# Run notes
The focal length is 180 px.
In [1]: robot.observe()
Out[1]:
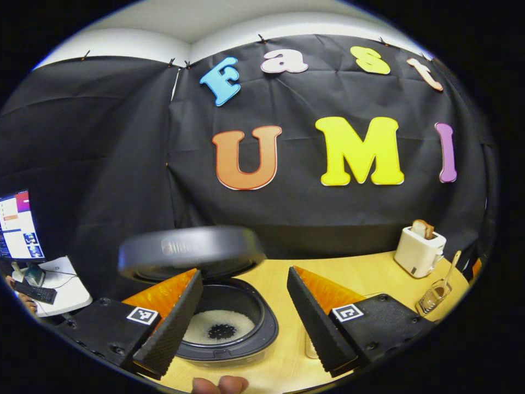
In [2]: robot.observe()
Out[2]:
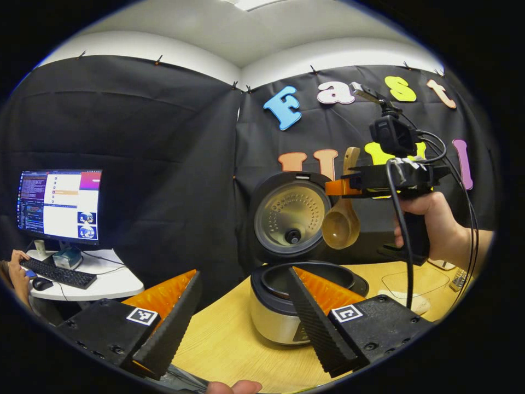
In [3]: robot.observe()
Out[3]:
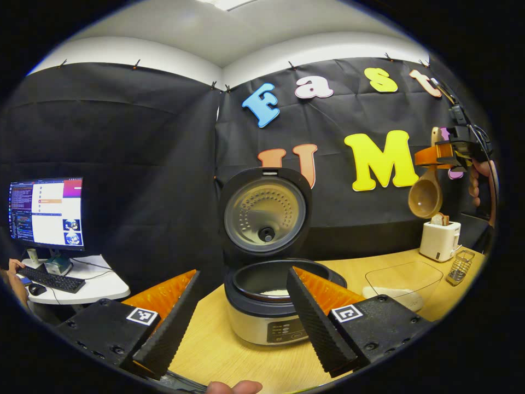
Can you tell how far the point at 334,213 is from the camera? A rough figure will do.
Depth: 72 centimeters.
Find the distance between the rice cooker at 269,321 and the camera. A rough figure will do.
Approximately 19 centimeters.
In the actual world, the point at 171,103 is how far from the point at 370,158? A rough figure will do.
approx 111 centimeters
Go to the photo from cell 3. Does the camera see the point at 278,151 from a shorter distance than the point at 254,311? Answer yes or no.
No.
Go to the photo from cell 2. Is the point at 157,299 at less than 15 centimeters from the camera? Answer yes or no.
Yes.
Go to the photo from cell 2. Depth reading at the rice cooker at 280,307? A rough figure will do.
Depth: 22 centimeters.
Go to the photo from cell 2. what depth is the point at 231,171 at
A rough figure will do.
Depth: 102 centimeters.
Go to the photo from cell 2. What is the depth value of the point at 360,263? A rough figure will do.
Roughly 67 centimeters from the viewpoint.
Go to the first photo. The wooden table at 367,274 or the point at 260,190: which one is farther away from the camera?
The farther one is the point at 260,190.
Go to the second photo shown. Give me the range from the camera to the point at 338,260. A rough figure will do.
About 72 centimeters.
